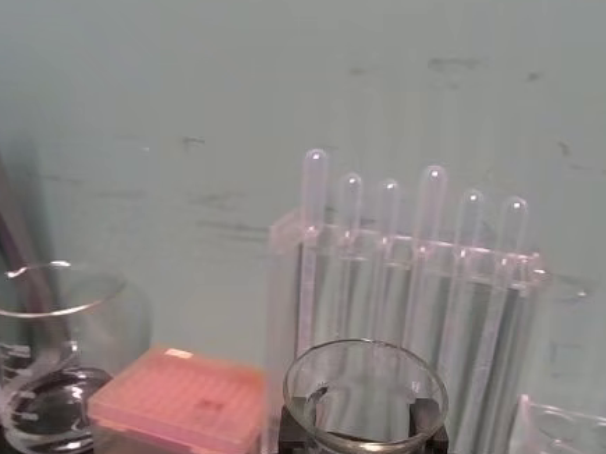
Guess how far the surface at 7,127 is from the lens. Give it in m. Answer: About 0.447 m from the camera.
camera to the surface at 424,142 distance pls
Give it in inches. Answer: 13.7 in.
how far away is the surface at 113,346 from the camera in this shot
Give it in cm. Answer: 40.1 cm.
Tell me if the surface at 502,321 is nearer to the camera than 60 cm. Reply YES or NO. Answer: YES.
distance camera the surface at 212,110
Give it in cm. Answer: Close to 38.8 cm.
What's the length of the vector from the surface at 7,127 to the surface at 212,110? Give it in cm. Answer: Around 18.0 cm, point to point.
